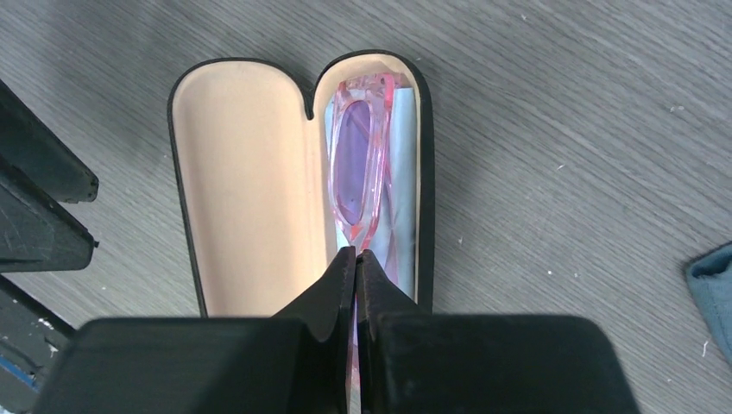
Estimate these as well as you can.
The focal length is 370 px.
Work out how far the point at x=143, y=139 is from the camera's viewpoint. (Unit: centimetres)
21.0 cm from the camera.
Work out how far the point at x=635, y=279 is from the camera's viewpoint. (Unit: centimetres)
17.1 cm from the camera.
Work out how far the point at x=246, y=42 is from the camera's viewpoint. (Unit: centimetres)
18.3 cm from the camera.
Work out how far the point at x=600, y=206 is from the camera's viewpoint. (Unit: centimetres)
16.7 cm from the camera.
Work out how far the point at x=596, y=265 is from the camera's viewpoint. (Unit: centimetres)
17.4 cm from the camera.
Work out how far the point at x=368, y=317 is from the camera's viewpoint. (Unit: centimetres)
7.9 cm from the camera.
